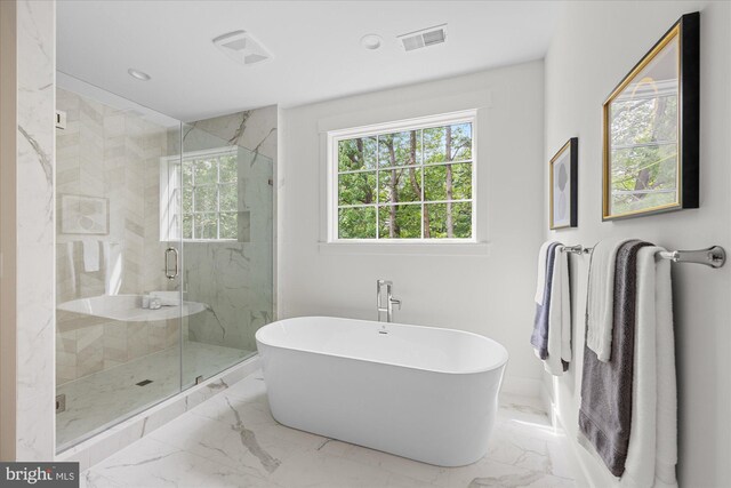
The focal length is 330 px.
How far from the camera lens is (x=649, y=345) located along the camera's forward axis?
78 centimetres

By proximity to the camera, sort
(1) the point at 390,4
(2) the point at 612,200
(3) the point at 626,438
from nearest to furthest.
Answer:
(3) the point at 626,438 < (2) the point at 612,200 < (1) the point at 390,4

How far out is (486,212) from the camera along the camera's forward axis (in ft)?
8.63

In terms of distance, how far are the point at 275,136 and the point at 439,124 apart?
158cm

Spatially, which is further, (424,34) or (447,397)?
(424,34)

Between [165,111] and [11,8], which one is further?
[165,111]

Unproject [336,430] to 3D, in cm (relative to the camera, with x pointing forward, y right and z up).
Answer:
(198, -18, -112)

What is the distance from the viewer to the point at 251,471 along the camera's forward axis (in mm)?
1718

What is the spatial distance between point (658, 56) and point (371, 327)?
7.49 feet

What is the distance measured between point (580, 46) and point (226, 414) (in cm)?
304

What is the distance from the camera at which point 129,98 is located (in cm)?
304

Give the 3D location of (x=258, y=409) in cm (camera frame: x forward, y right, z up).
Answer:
(235, -76, -118)

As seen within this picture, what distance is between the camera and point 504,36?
2.18m

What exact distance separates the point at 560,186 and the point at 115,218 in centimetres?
284

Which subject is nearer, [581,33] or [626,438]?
[626,438]

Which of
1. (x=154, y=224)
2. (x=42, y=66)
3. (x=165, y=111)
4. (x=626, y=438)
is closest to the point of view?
(x=626, y=438)

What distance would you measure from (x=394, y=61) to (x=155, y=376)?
293 cm

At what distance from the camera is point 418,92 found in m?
2.82

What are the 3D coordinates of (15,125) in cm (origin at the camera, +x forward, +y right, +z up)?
(136, -144, 49)

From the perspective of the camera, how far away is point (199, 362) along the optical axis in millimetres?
2670

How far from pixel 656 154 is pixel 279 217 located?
2.90 m

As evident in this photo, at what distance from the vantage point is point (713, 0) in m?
0.73

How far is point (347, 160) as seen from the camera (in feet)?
10.6
